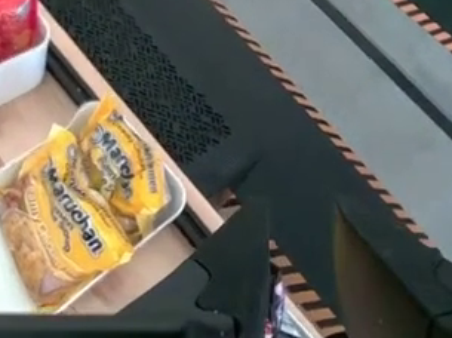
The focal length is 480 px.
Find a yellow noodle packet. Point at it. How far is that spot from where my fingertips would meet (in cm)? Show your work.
Where the fingertips would meet: at (306, 218), depth ~ 10.9 cm
Yellow noodle packet: at (128, 178), depth ~ 42.9 cm
Ahead = object depth - fingertip depth = 42.9 - 10.9 = 32.0 cm
Right of the fingertips ~ -12.9 cm
Down from the fingertips ~ 1.9 cm
Straight-line distance = sqrt(ahead**2 + right**2 + down**2) = sqrt(32.0**2 + (-12.9)**2 + 1.9**2) = 34.6 cm
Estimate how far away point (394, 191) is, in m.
1.67
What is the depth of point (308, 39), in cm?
186.0
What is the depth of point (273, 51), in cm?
178.2
